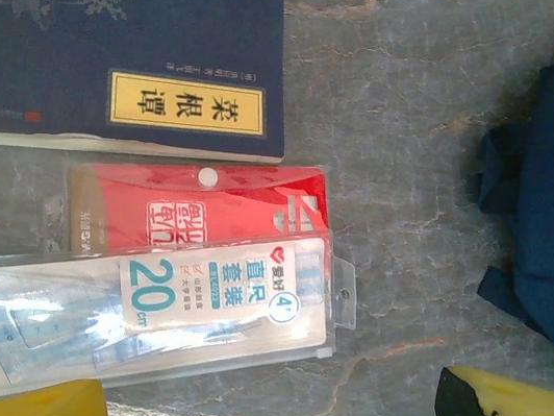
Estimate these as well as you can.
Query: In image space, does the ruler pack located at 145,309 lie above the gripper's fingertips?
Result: yes
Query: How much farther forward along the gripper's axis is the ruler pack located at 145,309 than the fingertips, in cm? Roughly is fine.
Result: 13
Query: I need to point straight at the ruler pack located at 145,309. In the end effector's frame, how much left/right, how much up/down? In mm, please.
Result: 75 to the left and 74 down
